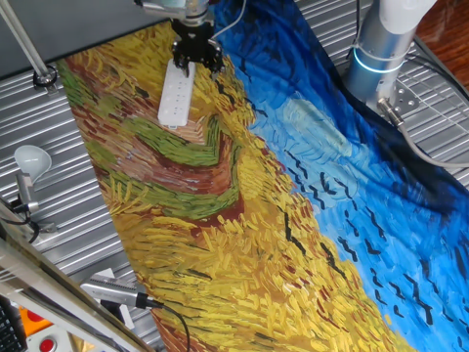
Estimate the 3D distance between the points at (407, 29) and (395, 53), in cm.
6.9
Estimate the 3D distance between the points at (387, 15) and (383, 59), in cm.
13.1
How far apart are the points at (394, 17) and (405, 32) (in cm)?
6.3
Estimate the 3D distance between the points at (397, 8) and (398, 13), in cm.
1.4
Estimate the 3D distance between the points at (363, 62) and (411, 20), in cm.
16.3
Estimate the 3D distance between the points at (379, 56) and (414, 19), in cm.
12.0
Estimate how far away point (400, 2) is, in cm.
89.4
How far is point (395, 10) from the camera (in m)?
0.912
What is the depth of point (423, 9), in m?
0.918
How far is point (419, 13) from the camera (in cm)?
92.6
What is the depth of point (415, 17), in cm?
93.5
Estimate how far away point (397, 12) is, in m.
0.917
